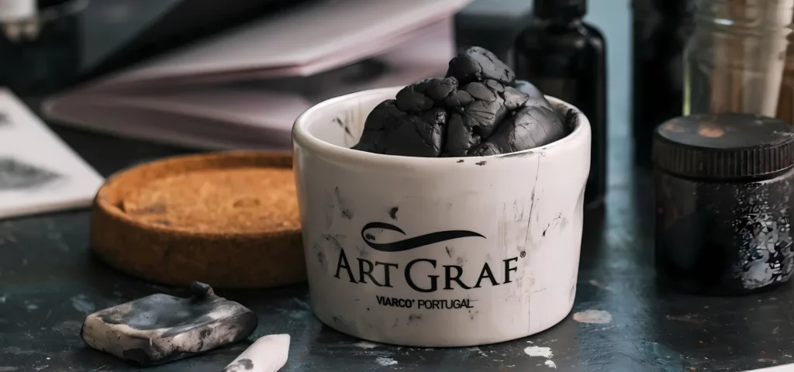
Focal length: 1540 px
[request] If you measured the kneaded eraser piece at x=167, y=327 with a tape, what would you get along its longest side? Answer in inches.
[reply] Roughly 2.0 inches
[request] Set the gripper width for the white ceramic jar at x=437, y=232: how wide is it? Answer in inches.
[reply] Roughly 3.2 inches
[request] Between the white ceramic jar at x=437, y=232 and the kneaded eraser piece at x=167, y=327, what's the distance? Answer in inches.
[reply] Roughly 3.4 inches
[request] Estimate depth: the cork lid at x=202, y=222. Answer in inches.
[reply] Roughly 20.8 inches
